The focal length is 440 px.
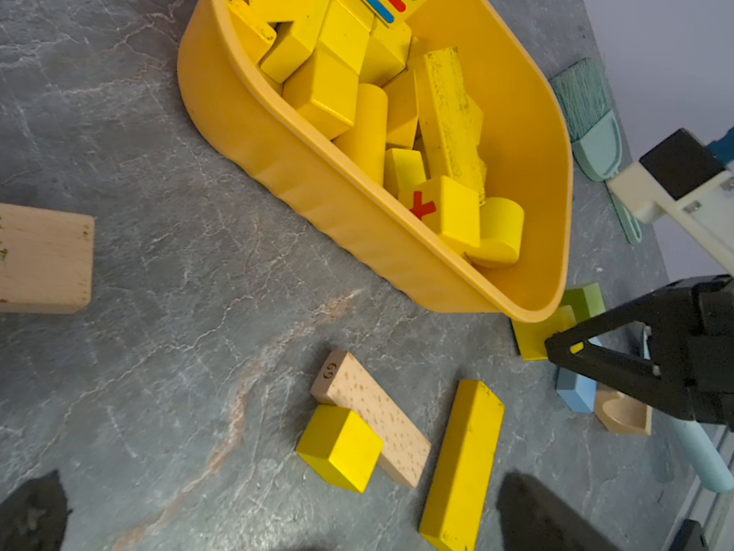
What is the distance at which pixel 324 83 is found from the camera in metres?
0.216

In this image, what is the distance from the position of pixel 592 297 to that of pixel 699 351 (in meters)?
0.137

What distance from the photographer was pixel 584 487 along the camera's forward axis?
403 millimetres

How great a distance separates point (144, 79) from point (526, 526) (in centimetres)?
20.3

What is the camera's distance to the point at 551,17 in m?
0.530

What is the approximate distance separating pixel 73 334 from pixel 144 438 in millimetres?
48

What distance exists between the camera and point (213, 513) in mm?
183

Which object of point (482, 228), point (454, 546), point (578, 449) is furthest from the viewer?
point (578, 449)

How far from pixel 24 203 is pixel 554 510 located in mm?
180

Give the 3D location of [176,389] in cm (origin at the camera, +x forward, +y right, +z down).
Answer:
(17.8, -8.1, 4.5)

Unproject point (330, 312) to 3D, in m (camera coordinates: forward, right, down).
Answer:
(0.244, -0.022, 0.018)

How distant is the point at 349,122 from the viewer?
0.226 meters

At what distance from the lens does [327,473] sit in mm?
212

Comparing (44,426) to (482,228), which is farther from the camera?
(482,228)

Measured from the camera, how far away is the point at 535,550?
0.093 m

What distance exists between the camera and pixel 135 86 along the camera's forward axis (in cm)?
18.1

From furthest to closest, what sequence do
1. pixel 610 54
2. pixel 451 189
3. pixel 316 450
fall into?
pixel 610 54
pixel 451 189
pixel 316 450

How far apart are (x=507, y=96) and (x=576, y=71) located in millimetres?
250

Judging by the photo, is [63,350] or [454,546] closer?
[63,350]

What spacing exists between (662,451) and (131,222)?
54.1cm

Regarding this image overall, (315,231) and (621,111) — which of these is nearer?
(315,231)

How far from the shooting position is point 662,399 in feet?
0.904

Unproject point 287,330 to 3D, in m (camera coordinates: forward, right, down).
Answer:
(0.222, -0.041, 0.026)
